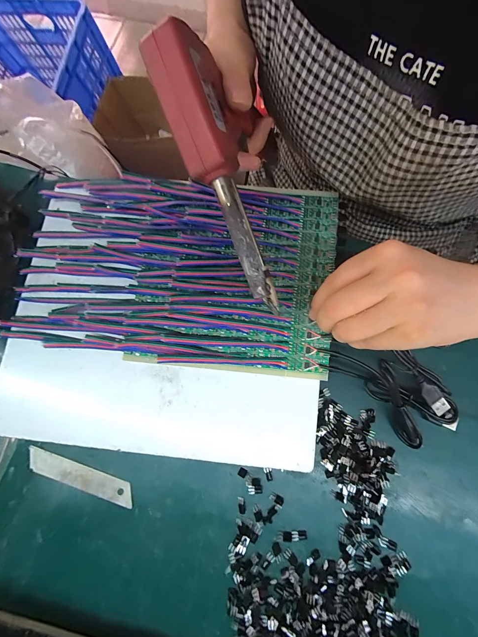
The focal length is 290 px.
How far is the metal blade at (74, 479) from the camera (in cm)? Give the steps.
Opposite edges: (28, 457), (132, 497)
Physical size ≈ 9.4 cm
Size in the image = √((132 - 28)² + (497 - 457)²) = 111 px
Distance = focal length × physical size / size in the image = 290 × 9.4 / 111 = 24.6 cm
